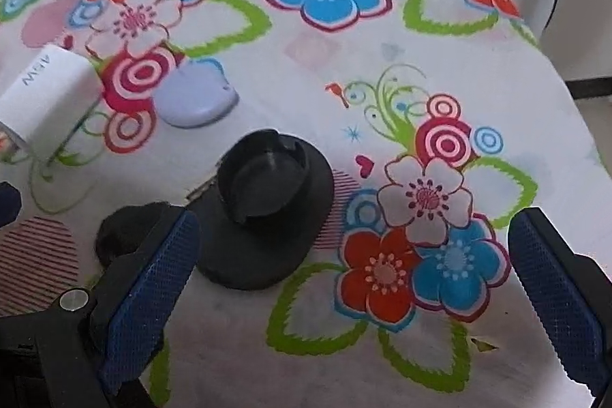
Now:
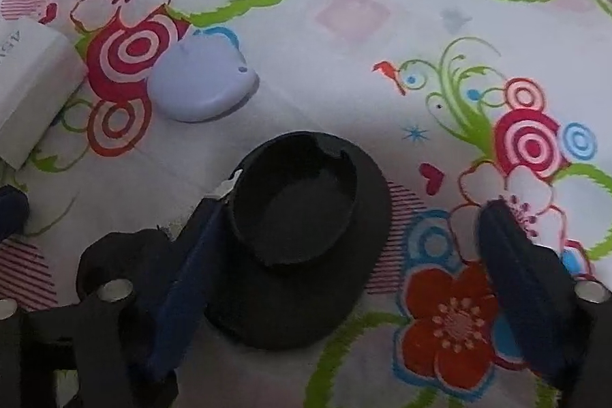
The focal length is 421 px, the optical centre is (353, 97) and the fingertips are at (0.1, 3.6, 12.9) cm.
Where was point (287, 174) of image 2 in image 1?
[257, 160]
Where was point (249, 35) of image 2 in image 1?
[231, 63]
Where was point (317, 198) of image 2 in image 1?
[278, 176]
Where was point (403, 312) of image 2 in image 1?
[342, 263]
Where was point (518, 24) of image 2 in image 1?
[444, 53]
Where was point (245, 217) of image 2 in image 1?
[226, 191]
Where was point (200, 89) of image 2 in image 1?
[193, 103]
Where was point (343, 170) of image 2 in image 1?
[296, 156]
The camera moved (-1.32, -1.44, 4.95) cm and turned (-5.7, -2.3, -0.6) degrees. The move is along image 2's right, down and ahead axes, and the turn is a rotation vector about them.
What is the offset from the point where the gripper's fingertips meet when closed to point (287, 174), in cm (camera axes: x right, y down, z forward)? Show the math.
In image 1: (257, 160)
Lens distortion: small
Corrected for the turn = (257, 160) rotated by (5.7, 2.3, 0.6) degrees = (275, 116)
Parallax in y = 116 - 174 = -58 px
Pixels from centre = 116 - 97 = 19 px
Depth = (focal length * move down - pixels from centre * move ahead) / parallax = (421 * (-1.44) - 19 * 4.95) / (-58) = (-606.24 - 94.05) / (-58) = -700.29 / (-58) = 12.1 cm
Right of the camera = (x - centre x) * depth / focal length = (287 - 353) * 12.1 / 421 = -1.9 cm
Down from the camera = (y - centre y) * depth / focal length = (174 - 97) * 12.1 / 421 = 2.2 cm
Offset = (right, down, depth) - fingertips = (-1.9, 2.2, 12.1) - (0.1, 3.6, 12.9) = (-2.0, -1.4, -0.8) cm
Between the fingers? maybe
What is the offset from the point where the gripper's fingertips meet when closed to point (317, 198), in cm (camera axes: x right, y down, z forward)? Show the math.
In image 1: (278, 176)
Lens distortion: small
Corrected for the turn = (278, 176) rotated by (5.7, 2.3, 0.6) degrees = (296, 132)
Parallax in y = 132 - 198 = -66 px
Pixels from centre = 132 - 97 = 35 px
Depth = (focal length * move down - pixels from centre * move ahead) / parallax = (421 * (-1.44) - 35 * 4.95) / (-66) = (-606.24 - 173.25) / (-66) = -779.49 / (-66) = 11.8 cm
Right of the camera = (x - centre x) * depth / focal length = (317 - 353) * 11.8 / 421 = -1.0 cm
Down from the camera = (y - centre y) * depth / focal length = (198 - 97) * 11.8 / 421 = 2.8 cm
Offset = (right, down, depth) - fingertips = (-1.0, 2.8, 11.8) - (0.1, 3.6, 12.9) = (-1.1, -0.8, -1.1) cm
Between the fingers? maybe
